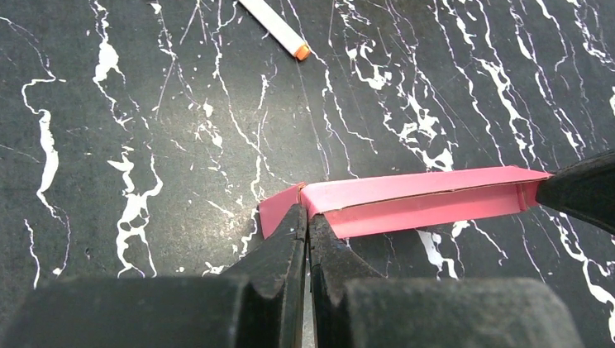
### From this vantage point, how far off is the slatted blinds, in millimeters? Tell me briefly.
I can't find the slatted blinds in this picture.

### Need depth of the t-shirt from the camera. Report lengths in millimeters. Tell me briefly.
I can't spot any t-shirt.

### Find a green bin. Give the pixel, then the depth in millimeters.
This image doesn't seem to have a green bin in it.

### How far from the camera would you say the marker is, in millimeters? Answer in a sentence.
Seen from the camera, the marker lies at a depth of 260 mm.

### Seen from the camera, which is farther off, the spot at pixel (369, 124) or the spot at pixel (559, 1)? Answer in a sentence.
Out of the spot at pixel (369, 124) and the spot at pixel (559, 1), the one further from the camera is the spot at pixel (559, 1).

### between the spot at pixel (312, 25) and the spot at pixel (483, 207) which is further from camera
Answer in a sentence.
Between the spot at pixel (483, 207) and the spot at pixel (312, 25), the one that lies farther from the camera is the spot at pixel (312, 25).

